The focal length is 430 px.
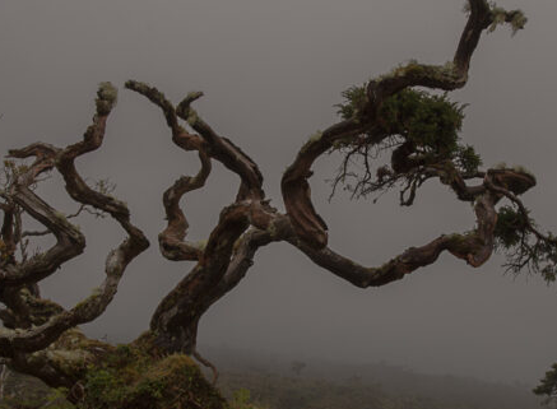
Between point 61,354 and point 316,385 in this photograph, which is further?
point 316,385

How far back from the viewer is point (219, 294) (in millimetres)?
10127

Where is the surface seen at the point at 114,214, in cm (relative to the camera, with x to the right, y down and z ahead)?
(-406, 27, 1132)

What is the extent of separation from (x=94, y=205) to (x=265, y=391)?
56.3 meters

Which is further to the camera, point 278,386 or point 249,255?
point 278,386

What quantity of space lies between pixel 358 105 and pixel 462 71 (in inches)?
75.5

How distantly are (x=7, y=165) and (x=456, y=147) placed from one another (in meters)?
11.3

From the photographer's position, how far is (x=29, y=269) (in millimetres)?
10450

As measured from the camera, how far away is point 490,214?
8335mm

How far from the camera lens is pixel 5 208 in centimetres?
1285

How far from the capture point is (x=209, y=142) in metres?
10.0

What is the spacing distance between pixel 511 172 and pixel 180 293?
7.84 meters

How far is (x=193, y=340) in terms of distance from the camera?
10.4 metres

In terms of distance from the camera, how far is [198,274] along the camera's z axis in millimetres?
9921

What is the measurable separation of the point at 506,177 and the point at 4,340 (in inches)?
430

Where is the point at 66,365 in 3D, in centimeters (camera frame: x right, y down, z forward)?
(-424, 328, 916)

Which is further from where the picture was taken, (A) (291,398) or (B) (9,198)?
(A) (291,398)

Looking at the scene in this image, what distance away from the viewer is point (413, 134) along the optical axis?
7994 mm

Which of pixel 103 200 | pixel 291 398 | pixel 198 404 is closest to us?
pixel 198 404

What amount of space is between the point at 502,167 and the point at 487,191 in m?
0.64

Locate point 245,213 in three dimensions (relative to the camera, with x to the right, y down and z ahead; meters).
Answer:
(-0.67, 0.20, 9.55)

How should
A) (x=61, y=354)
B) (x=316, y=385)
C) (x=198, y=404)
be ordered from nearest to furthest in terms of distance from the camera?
(x=198, y=404) → (x=61, y=354) → (x=316, y=385)

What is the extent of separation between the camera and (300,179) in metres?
8.75
